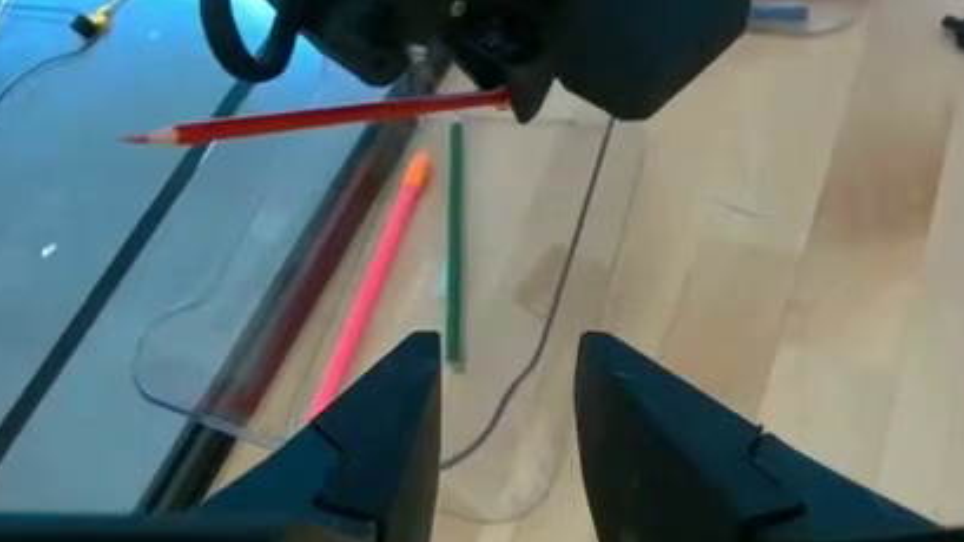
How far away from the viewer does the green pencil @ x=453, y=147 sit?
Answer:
46.8 cm.
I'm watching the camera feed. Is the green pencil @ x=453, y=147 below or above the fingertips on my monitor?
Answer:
Above.
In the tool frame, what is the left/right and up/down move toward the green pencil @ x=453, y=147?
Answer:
Left 0.5 cm / down 5.0 cm.
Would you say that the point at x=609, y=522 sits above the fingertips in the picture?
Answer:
No.
